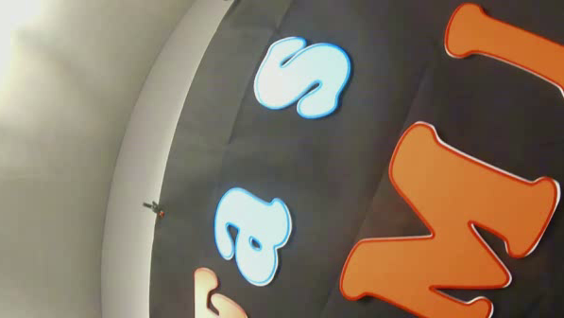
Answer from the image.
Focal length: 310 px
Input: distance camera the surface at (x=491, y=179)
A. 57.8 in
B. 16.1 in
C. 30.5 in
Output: B
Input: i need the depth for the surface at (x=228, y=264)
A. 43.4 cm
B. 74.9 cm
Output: B
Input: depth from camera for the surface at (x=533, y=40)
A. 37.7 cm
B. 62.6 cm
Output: A
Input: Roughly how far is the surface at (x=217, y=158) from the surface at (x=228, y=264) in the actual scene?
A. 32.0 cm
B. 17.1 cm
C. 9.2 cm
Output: A
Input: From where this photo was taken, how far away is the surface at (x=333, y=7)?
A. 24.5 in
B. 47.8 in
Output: A
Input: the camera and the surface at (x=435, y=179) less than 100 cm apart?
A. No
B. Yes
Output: B
